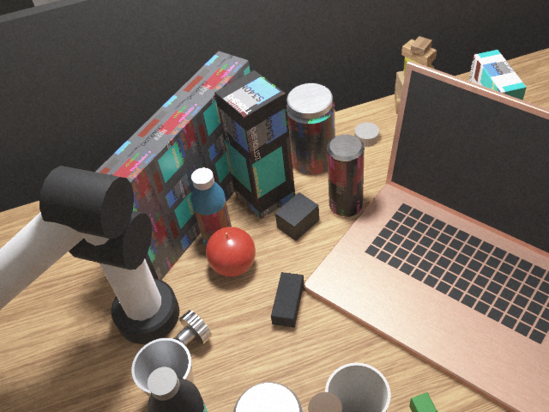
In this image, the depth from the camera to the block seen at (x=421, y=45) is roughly 1026 millimeters.
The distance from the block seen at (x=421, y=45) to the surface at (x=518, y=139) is 278 millimeters.
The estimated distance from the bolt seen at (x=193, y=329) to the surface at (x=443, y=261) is 365 millimeters.
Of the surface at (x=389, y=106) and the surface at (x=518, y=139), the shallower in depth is the surface at (x=518, y=139).
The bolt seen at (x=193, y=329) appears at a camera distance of 839 millimeters.
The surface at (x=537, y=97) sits 1122 millimeters from the camera.
